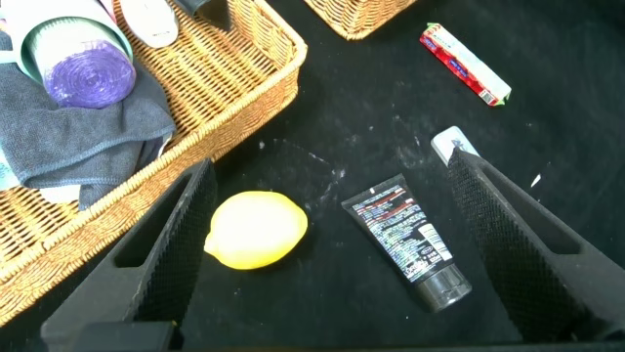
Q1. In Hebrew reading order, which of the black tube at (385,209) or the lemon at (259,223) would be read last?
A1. The lemon

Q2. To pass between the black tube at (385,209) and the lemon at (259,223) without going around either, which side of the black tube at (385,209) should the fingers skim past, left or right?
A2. Left

